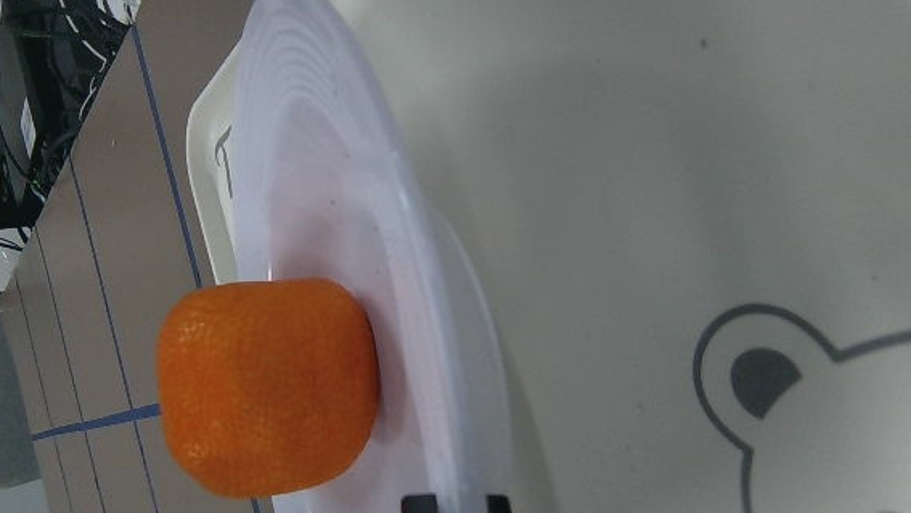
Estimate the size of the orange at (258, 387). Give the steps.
True size ≈ 7.1 cm
Opposite edges: (161, 397), (377, 377)
Size in the image = √((377 − 161)² + (397 − 377)²) = 217 px
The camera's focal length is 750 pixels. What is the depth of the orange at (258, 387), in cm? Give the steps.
Depth = focal length × true size / size in the image = 750 × 7.1 / 217 = 24.5 cm
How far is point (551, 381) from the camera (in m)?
0.219
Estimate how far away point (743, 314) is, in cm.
16.6
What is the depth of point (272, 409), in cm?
22.9
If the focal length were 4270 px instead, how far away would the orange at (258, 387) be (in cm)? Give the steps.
Depth = focal length × true size / size in the image = 4270 × 7.1 / 217 = 139.7 cm
